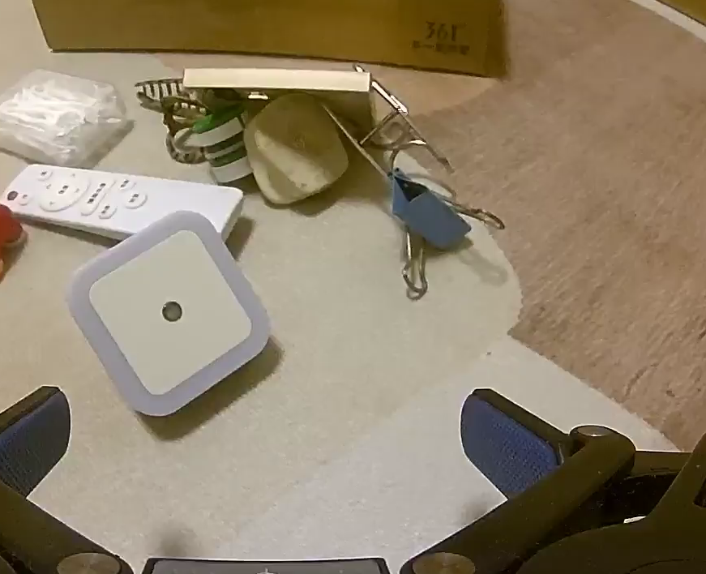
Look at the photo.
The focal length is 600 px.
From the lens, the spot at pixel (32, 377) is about 23.7 cm away.
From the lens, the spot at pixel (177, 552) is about 19.6 cm away.
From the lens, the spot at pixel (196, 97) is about 29.4 cm away.
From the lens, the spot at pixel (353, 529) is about 20.2 cm away.
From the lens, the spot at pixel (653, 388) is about 23.0 cm away.
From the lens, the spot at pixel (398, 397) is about 23.6 cm away.
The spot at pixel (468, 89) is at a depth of 36.3 cm.
